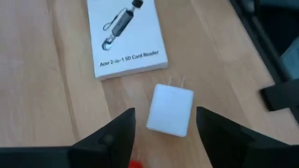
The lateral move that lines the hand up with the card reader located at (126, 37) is 3.8 centimetres left.
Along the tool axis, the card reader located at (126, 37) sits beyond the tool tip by 8.5 centimetres.
